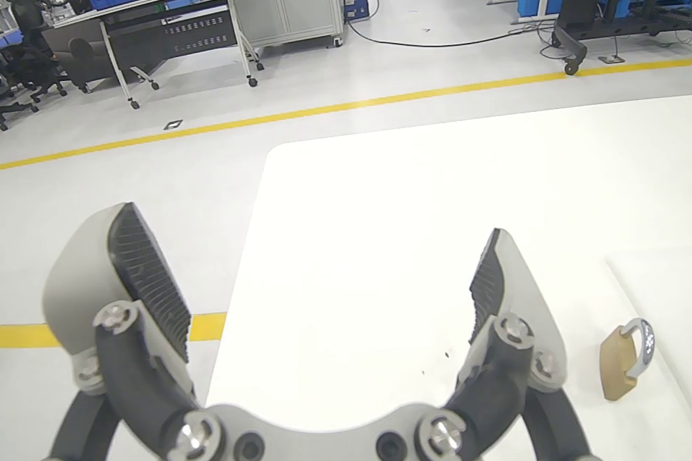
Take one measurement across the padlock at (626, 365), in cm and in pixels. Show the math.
Real span ≈ 4.7 cm
Edges: (626, 324), (626, 393)
Apparent span = 393 − 324 = 69 px
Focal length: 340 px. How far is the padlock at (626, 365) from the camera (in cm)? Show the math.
Depth = focal length × real span ÷ apparent span = 340 × 4.7 ÷ 69 = 23.2 cm
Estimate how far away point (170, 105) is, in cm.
264.2
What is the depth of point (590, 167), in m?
0.398
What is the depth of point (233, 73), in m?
2.908
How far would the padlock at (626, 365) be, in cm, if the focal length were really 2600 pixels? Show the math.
Depth = focal length × real span ÷ apparent span = 2600 × 4.7 ÷ 69 = 177.1 cm
